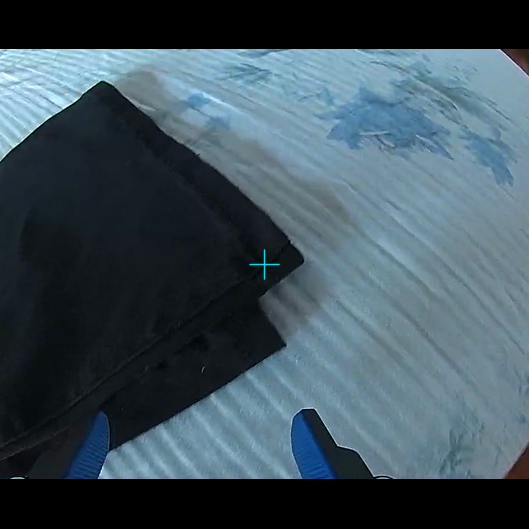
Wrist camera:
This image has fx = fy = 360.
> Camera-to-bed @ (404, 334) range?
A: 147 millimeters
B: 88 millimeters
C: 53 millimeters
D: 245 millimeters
A: 147 millimeters
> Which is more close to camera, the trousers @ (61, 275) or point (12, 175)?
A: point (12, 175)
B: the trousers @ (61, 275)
B: the trousers @ (61, 275)
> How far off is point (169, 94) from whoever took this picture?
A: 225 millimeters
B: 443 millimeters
A: 225 millimeters
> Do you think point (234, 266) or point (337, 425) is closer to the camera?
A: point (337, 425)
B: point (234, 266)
A: point (337, 425)
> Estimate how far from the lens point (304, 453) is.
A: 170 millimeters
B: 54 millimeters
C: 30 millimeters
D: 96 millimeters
D: 96 millimeters
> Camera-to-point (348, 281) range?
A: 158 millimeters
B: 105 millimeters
A: 158 millimeters
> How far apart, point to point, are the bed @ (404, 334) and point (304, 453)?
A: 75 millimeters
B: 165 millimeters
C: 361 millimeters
A: 75 millimeters
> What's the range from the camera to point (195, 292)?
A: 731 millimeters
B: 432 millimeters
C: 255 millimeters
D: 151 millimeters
D: 151 millimeters
